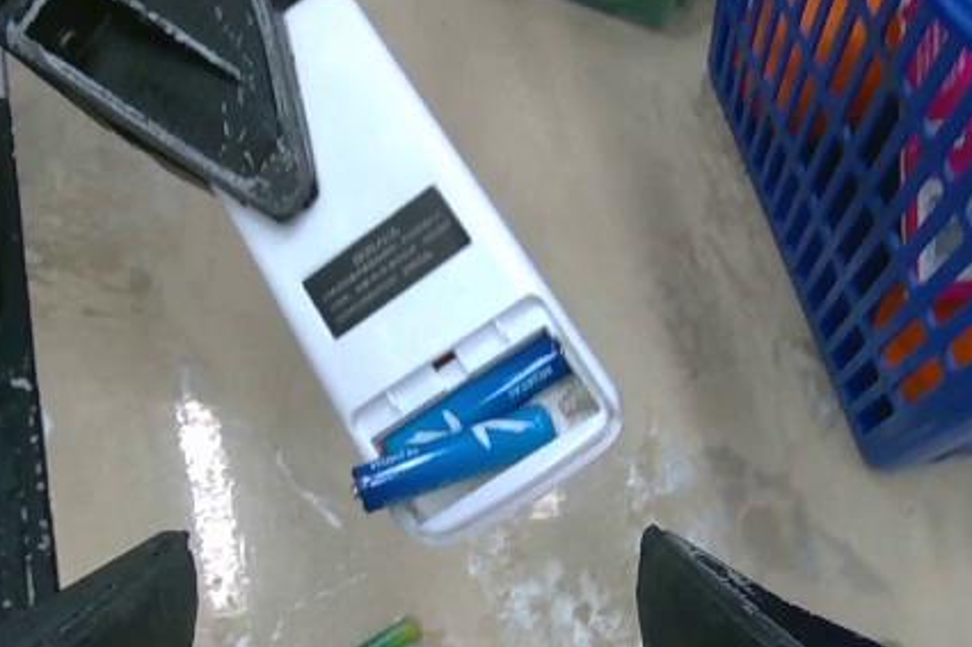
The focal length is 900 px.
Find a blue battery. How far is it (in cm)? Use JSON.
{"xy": [538, 364], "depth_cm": 18.6}
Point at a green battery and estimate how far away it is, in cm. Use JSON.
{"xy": [401, 634], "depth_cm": 36.5}
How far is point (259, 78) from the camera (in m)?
0.206
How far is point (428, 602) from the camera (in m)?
0.375
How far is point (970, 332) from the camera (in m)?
0.285
